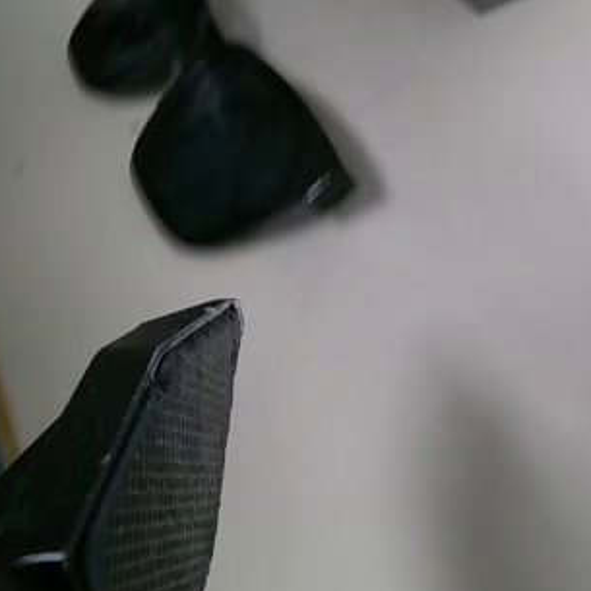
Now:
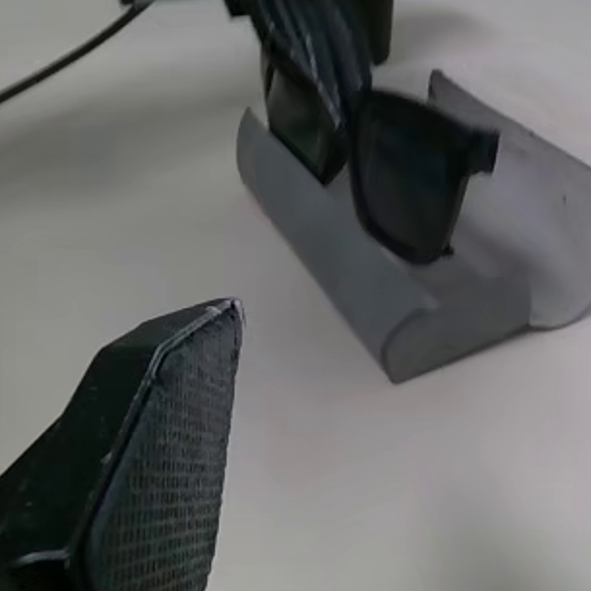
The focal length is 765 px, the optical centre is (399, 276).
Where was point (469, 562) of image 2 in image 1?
[575, 141]
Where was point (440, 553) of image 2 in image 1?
[547, 137]
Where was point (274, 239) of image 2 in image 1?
out of view
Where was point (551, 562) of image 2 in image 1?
out of view
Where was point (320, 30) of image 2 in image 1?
out of view
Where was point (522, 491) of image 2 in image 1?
out of view
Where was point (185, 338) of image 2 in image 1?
on the gripper
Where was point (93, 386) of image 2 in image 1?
on the gripper
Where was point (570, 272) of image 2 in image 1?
out of view
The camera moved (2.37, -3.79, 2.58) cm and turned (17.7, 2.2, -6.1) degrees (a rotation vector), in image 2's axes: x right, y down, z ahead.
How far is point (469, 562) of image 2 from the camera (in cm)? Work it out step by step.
Same point in image 1: (575, 141)
Lens distortion: small
With the camera's turn undone = (575, 141) rotated by (-17.7, -2.2, 6.1) degrees = (544, 397)
Disparity in y = 397 - 562 = -165 px
Pixels from centre = 397 - 276 = 121 px
Depth = (focal length * move down - pixels from centre * move ahead) / disparity = (765 * (-3.79) - 121 * 2.58) / (-165) = (-2899.35 - 312.18) / (-165) = -3211.53 / (-165) = 19.5 cm
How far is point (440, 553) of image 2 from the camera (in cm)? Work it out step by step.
Same point in image 1: (547, 137)
Lens distortion: small
With the camera's turn undone = (547, 137) rotated by (-17.7, -2.2, 6.1) degrees = (517, 390)
Disparity in y = 390 - 553 = -163 px
Pixels from centre = 390 - 276 = 114 px
Depth = (focal length * move down - pixels from centre * move ahead) / disparity = (765 * (-3.79) - 114 * 2.58) / (-163) = (-2899.35 - 294.12) / (-163) = -3193.47 / (-163) = 19.6 cm
